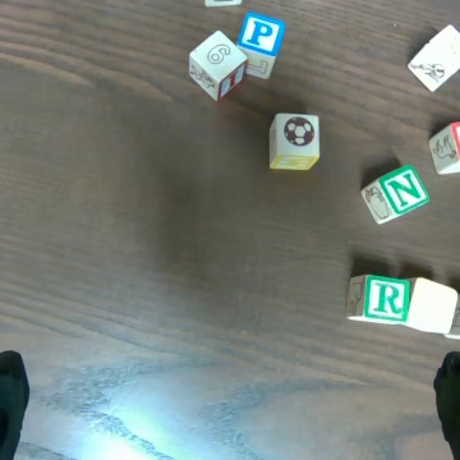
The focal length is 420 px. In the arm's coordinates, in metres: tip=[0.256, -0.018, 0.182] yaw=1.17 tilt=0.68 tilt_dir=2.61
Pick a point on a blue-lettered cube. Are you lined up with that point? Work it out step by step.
Blue-lettered cube: pixel (263, 30)
Going straight down, the gripper lands at: (196, 339)
Error right in the picture ≈ 0.043 m
Error up in the picture ≈ 0.216 m
Picture right, in the arm's axes = (cos(yaw), sin(yaw)) = (cos(1.17), sin(1.17)) = (0.390, 0.921)
Picture up, in the arm's axes = (-sin(yaw), cos(yaw)) = (-0.921, 0.390)
Move = error right × picture right + error up × picture up = 0.043 × (0.390, 0.921) + 0.216 × (-0.921, 0.390) = (-0.182, 0.124) m
New position = tip + move = (0.256, -0.018) + (-0.182, 0.124) = (0.074, 0.106) m
Length of the move = √((-0.182)² + 0.124²) = 0.220 m
Lined up (within 0.02 m)? 0.220 ≥ 0.02, so no
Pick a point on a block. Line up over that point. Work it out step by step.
Block: pixel (447, 51)
Going straight down, the gripper lands at: (196, 339)
Error right in the picture ≈ 0.181 m
Error up in the picture ≈ 0.209 m
Picture right, in the arm's axes = (cos(yaw), sin(yaw)) = (cos(1.17), sin(1.17)) = (0.390, 0.921)
Picture up, in the arm's axes = (-sin(yaw), cos(yaw)) = (-0.921, 0.390)
Move = error right × picture right + error up × picture up = 0.181 × (0.390, 0.921) + 0.209 × (-0.921, 0.390) = (-0.122, 0.248) m
New position = tip + move = (0.256, -0.018) + (-0.122, 0.248) = (0.134, 0.230) m
Length of the move = √((-0.122)² + 0.248²) = 0.276 m
Lined up before the move (within 0.02 m)? 0.276 ≥ 0.02, so no
